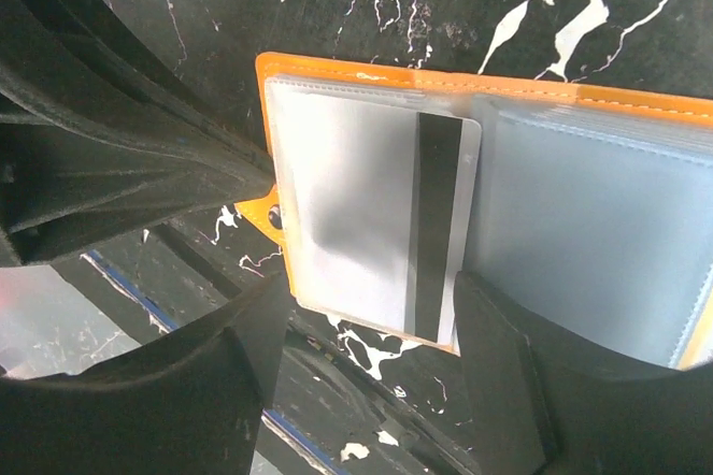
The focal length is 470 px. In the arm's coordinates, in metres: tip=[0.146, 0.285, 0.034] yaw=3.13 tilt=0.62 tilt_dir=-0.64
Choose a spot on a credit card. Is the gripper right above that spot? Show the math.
Credit card: at (351, 206)
Going straight down, the gripper lands at: (389, 261)
Offset right in the image ≈ -0.014 m
Offset up in the image ≈ 0.019 m
Image right, in the arm's axes = (cos(yaw), sin(yaw)) = (cos(3.13), sin(3.13)) = (-1.000, 0.012)
Image up, in the arm's axes = (-sin(yaw), cos(yaw)) = (-0.012, -1.000)
Move = offset right * image right + offset up * image up = -0.014 * (-1.000, 0.012) + 0.019 * (-0.012, -1.000) = (0.014, -0.019) m
Goal = tip + move = (0.146, 0.285) + (0.014, -0.019) = (0.160, 0.266) m
Distance to move = sqrt(0.014^2 + (-0.019)^2) = 0.024 m
Lined up (within 0.02 m)? 0.024 >= 0.02, so no
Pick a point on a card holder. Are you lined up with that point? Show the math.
Card holder: at (664, 110)
Going straight down, the gripper lands at: (389, 261)
Offset right in the image ≈ 0.066 m
Offset up in the image ≈ 0.061 m
Image right, in the arm's axes = (cos(yaw), sin(yaw)) = (cos(3.13), sin(3.13)) = (-1.000, 0.012)
Image up, in the arm's axes = (-sin(yaw), cos(yaw)) = (-0.012, -1.000)
Move = offset right * image right + offset up * image up = 0.066 * (-1.000, 0.012) + 0.061 * (-0.012, -1.000) = (-0.067, -0.060) m
Goal = tip + move = (0.146, 0.285) + (-0.067, -0.060) = (0.079, 0.225) m
Distance to move = sqrt((-0.067)^2 + (-0.060)^2) = 0.090 m
Lined up (within 0.02 m)? 0.090 >= 0.02, so no
